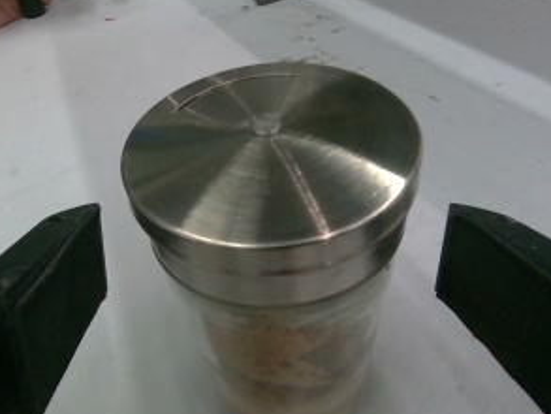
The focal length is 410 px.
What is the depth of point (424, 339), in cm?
14.0
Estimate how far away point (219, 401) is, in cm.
13.5
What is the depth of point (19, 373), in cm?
6.4
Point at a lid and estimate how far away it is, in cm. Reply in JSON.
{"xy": [273, 153], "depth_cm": 6.4}
